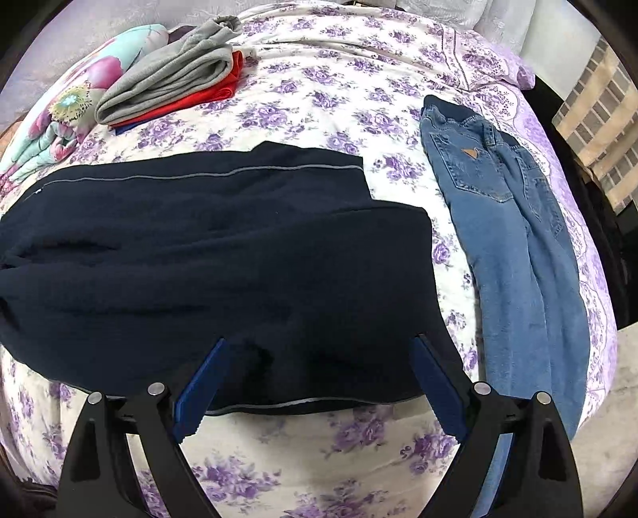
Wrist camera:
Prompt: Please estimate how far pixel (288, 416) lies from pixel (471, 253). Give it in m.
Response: 0.218 metres

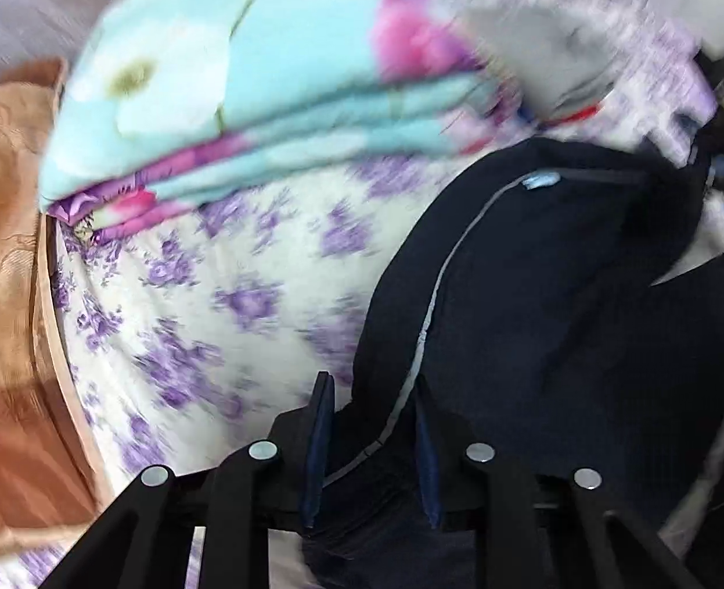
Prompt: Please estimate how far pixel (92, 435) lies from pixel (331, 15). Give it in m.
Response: 0.387 metres

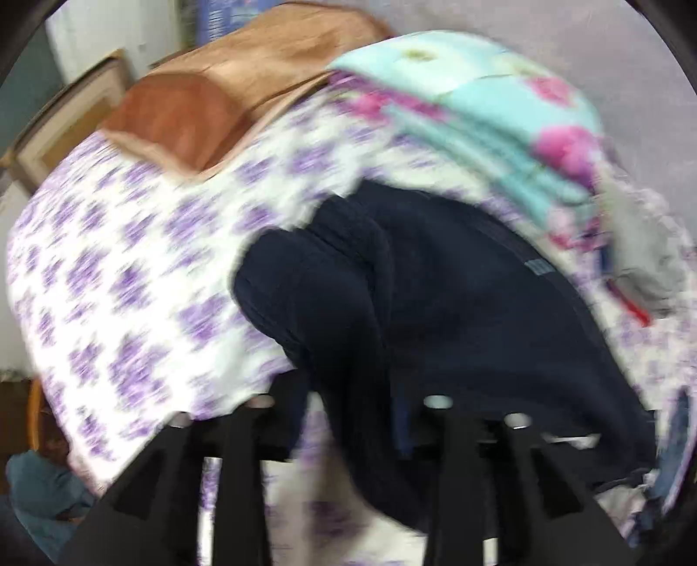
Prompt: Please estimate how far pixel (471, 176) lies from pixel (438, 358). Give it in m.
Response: 0.226 metres

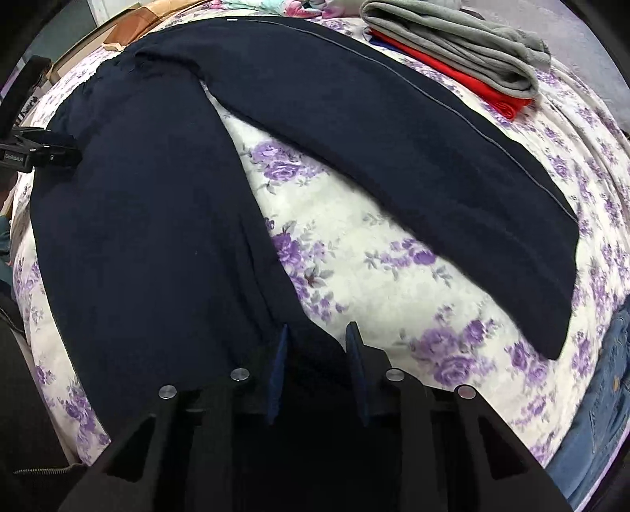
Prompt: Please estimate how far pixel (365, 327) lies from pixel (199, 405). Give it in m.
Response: 0.102 metres

